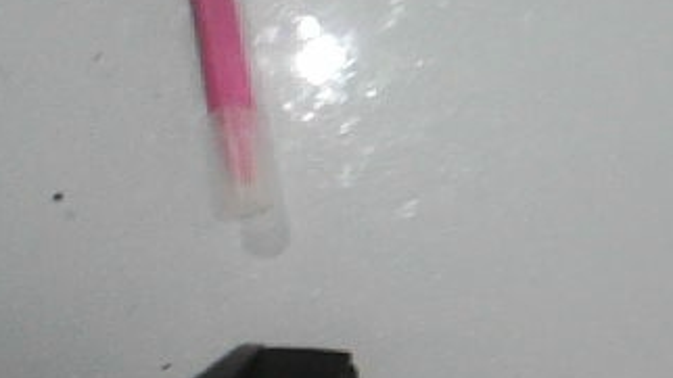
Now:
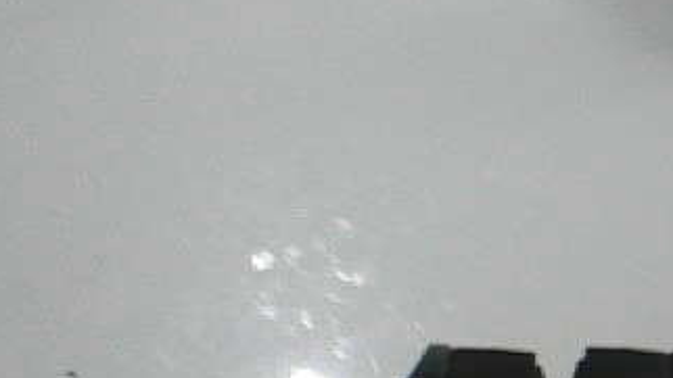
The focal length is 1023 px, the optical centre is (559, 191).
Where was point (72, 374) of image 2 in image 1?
[60, 200]
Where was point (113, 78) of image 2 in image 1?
out of view
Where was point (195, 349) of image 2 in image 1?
[208, 191]
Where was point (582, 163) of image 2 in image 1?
out of view
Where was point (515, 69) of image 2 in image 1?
out of view
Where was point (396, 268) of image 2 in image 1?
[455, 129]
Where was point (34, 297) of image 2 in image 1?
[20, 89]
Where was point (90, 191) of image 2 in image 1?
out of view
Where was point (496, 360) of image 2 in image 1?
on the gripper
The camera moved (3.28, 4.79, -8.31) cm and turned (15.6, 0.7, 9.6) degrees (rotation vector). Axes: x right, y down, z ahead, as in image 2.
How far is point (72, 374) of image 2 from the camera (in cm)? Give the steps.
In image 1: (60, 200)
Lens distortion: small
With the camera's turn undone = (60, 200) rotated by (-15.6, -0.7, -9.6) degrees = (51, 577)
Disparity in y = 577 - 374 = 203 px
Pixels from centre = 577 - 191 = 386 px
Depth = (focal length × move down - pixels from centre × move ahead) / disparity = (1023 × 4.79 - 386 × (-8.31)) / 203 = (4900.17 - (-3207.66)) / 203 = 8107.83 / 203 = 39.9 cm
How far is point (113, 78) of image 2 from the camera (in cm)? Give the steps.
In image 1: out of view, so can't triangulate
Depth ≈ 50.5 cm
